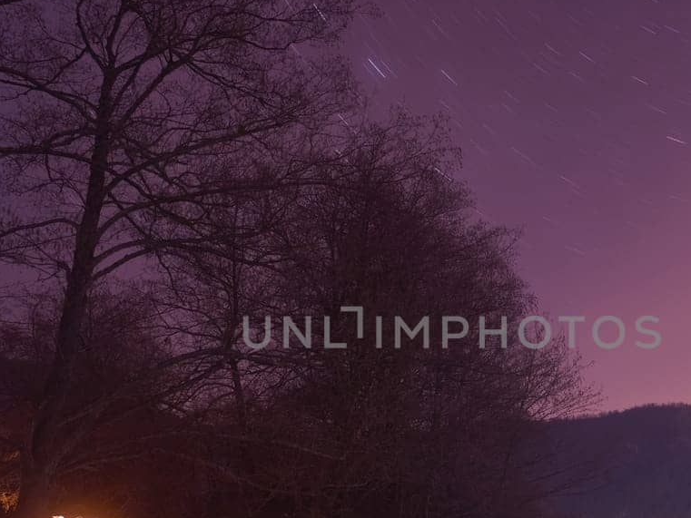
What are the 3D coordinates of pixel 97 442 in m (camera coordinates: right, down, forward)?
(-4.13, 3.09, 18.49)

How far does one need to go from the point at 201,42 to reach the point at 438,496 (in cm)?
1780

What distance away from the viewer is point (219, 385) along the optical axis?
1776cm

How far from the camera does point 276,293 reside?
15505 millimetres

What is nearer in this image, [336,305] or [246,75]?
[246,75]

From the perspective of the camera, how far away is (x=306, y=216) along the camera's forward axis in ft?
52.1

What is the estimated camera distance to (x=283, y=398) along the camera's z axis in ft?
61.1

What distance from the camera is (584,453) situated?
109 feet

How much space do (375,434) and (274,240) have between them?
18.1 ft

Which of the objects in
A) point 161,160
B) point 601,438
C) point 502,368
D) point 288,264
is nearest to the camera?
point 161,160

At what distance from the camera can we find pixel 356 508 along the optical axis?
28876 millimetres

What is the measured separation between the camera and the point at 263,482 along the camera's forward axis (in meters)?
20.4

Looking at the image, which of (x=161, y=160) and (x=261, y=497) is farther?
(x=261, y=497)

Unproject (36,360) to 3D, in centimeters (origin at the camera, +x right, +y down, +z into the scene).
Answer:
(-687, 230, 2497)

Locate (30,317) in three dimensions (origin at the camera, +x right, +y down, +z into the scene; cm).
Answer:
(-552, 106, 1973)

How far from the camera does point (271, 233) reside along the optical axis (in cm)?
1389

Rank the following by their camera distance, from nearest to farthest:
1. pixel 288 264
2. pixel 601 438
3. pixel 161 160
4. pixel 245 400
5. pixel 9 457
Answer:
pixel 161 160 → pixel 288 264 → pixel 245 400 → pixel 9 457 → pixel 601 438

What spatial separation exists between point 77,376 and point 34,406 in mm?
1422

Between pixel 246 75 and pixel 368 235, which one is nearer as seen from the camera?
pixel 246 75

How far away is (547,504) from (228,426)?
26550 mm

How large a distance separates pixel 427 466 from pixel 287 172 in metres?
12.7

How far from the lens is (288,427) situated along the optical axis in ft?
54.9

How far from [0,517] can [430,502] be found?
1923 cm
